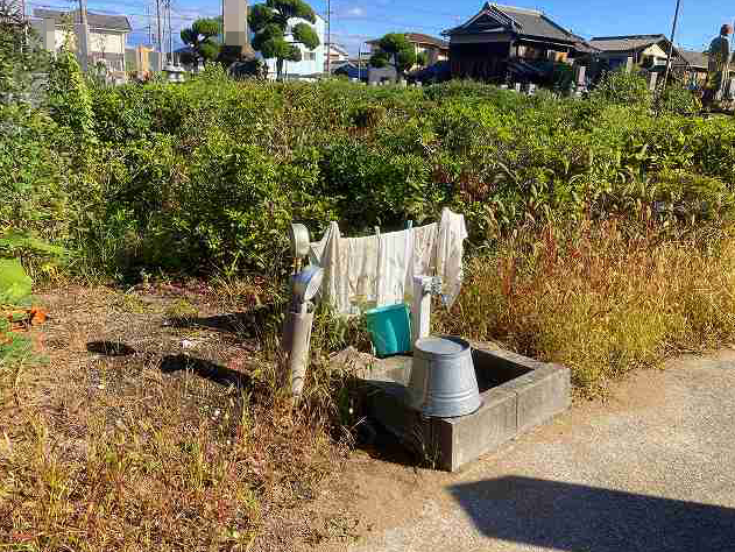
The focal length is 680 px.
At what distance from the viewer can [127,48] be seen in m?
61.6

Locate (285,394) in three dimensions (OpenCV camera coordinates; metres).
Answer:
(-0.44, 0.64, 3.66)

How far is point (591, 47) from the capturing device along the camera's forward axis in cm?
5661

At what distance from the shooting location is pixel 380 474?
3.52 meters

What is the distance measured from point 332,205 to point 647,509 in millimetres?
3457

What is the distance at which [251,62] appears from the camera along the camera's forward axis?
41525mm

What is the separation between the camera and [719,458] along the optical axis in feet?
12.6

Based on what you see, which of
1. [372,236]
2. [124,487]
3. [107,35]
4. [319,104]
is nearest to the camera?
[124,487]

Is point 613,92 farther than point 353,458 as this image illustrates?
Yes

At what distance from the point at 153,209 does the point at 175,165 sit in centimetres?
49

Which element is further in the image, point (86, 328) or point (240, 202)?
point (240, 202)

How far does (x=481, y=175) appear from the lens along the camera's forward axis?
6169 millimetres

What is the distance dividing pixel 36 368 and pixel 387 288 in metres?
2.28

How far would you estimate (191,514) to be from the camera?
295 centimetres

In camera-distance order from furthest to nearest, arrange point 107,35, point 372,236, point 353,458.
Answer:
point 107,35, point 372,236, point 353,458

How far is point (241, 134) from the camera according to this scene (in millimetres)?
8077

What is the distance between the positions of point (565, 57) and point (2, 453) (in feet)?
188

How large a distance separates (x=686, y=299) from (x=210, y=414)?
4.04 metres

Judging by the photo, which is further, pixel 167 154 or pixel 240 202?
pixel 167 154

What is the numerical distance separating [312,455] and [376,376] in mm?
756

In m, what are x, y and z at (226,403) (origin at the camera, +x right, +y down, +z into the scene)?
(-0.78, 0.71, 3.76)

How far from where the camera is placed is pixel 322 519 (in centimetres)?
311

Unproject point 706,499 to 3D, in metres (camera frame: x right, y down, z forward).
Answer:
(1.72, 1.13, 3.45)
